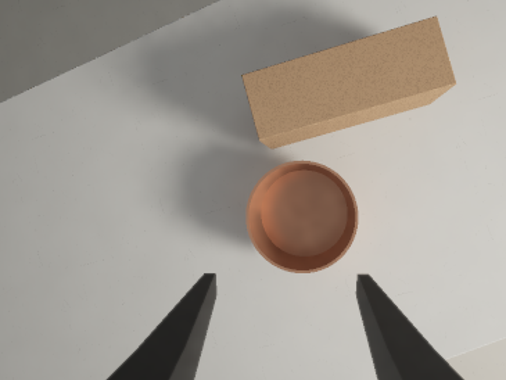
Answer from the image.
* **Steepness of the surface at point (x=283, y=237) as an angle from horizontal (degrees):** 0
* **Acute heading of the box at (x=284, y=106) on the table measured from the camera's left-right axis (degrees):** 15
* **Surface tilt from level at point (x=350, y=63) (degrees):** 0
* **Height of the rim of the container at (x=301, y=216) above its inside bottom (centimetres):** 5.5
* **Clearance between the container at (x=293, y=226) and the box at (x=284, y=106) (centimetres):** 2.5
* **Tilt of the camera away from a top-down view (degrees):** 11
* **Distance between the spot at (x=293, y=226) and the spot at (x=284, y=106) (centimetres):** 15.7
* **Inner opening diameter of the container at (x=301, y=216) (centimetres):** 11.5
